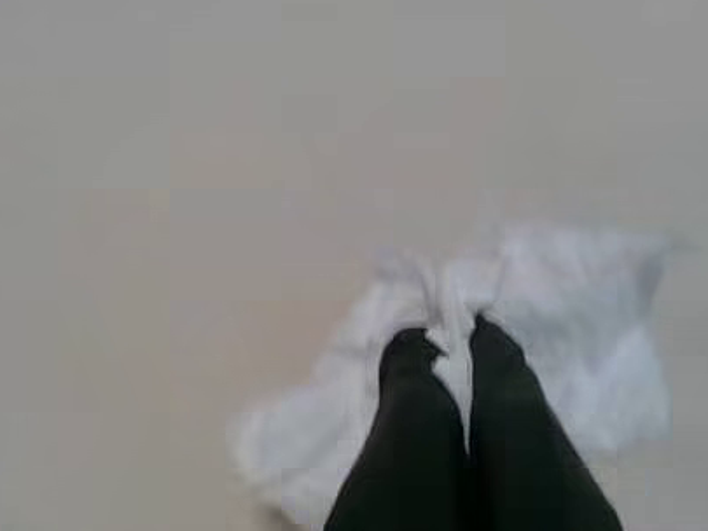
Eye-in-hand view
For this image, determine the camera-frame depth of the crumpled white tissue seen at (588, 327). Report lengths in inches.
4.5

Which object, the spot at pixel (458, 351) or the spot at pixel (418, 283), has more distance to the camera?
spot at pixel (418, 283)

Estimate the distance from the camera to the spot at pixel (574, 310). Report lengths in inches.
4.5

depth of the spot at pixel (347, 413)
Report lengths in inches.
4.4

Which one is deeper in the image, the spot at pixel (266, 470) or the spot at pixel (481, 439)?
spot at pixel (266, 470)

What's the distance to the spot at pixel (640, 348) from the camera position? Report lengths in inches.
4.9

